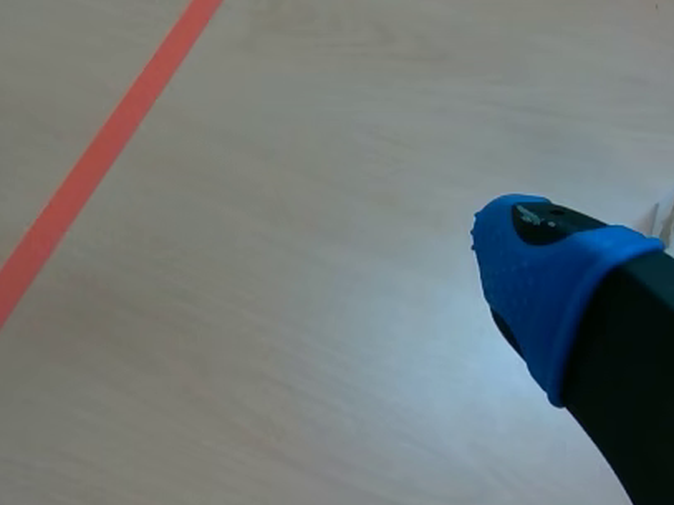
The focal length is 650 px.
Depth comparison of pixel (565, 189) and pixel (216, 348): the farther is pixel (565, 189).
Depth comparison of pixel (211, 83) and pixel (668, 464): the farther is pixel (211, 83).
Depth comparison of pixel (393, 144) and pixel (567, 446): the farther is pixel (393, 144).
A straight line from pixel (668, 464) to pixel (353, 461) would be 23cm long.
The camera sees pixel (353, 461) at a depth of 30cm.
